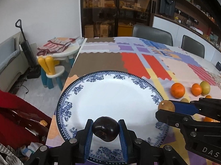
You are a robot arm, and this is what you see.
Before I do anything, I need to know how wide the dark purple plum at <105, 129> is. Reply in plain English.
Roughly 29 mm.
